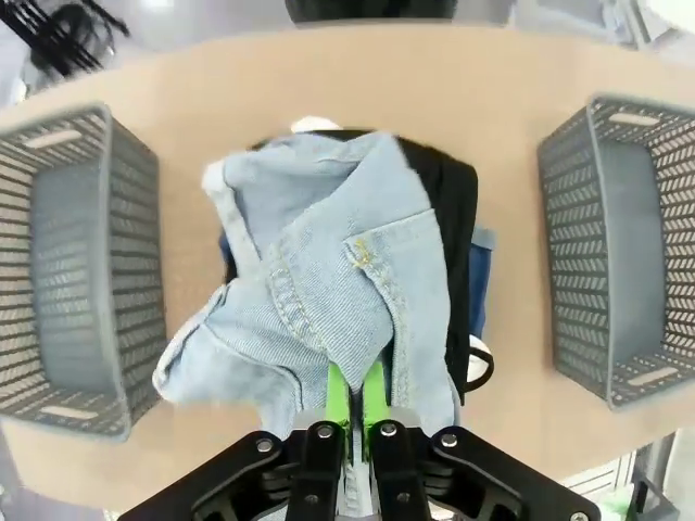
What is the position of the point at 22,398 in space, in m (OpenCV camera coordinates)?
(-0.388, 0.163, 0.332)

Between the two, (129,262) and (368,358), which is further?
(129,262)

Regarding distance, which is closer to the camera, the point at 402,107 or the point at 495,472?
the point at 495,472

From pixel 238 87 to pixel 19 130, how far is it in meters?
0.252

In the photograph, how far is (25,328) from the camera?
373mm

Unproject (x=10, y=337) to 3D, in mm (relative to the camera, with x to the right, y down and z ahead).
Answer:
(-406, 90, 342)

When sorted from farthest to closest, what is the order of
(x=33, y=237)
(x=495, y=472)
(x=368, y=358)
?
(x=33, y=237) > (x=368, y=358) > (x=495, y=472)

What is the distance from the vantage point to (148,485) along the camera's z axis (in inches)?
15.94

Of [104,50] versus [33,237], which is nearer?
[33,237]

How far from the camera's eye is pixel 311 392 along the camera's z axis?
0.149m

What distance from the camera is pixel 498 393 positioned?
41.4cm

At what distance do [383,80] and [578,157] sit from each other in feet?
0.738

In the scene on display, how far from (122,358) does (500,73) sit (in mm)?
502

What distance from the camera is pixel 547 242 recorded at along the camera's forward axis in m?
0.412

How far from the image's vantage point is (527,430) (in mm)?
415

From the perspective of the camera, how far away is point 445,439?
0.333ft

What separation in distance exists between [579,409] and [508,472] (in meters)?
0.439

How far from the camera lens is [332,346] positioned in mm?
141

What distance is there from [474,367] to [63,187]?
52.3cm

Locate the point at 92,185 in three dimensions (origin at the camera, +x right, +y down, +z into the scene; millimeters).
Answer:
(-304, -93, 397)

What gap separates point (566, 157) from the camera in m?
0.346

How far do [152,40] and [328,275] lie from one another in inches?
64.80

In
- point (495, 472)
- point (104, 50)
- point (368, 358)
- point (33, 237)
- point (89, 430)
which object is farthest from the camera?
point (104, 50)
